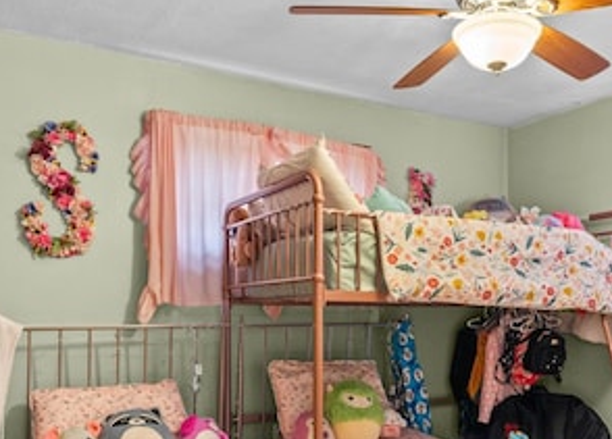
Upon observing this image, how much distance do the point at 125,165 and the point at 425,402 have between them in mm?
2027

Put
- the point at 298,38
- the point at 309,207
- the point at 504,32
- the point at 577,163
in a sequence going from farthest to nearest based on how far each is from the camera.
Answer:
the point at 577,163
the point at 298,38
the point at 309,207
the point at 504,32

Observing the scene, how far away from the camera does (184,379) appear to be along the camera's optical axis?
3.26 metres

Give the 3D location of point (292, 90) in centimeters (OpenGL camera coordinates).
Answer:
(-6, 70, -376)

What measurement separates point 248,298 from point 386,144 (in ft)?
4.68

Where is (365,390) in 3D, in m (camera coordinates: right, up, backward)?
(0.30, -0.86, -3.18)

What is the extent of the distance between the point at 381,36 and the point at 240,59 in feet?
2.39

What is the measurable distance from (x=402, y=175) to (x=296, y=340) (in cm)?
123

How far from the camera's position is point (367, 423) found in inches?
119

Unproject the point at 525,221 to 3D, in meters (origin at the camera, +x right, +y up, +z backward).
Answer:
(1.16, -0.02, -3.39)

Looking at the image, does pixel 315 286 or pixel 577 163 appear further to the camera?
pixel 577 163

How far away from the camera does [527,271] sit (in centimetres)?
291

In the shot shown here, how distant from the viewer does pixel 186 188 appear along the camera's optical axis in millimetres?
3334

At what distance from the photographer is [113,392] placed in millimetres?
2898

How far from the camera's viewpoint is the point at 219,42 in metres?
3.18

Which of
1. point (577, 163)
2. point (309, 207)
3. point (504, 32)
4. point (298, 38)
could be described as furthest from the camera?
point (577, 163)

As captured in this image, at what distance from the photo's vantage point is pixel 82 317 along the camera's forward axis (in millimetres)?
3080

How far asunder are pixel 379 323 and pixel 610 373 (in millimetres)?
1363

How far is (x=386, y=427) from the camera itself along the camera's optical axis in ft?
10.5

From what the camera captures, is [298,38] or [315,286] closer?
[315,286]

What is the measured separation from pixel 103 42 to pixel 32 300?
4.04ft

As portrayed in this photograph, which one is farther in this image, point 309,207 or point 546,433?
point 546,433

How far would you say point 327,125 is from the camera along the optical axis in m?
3.84
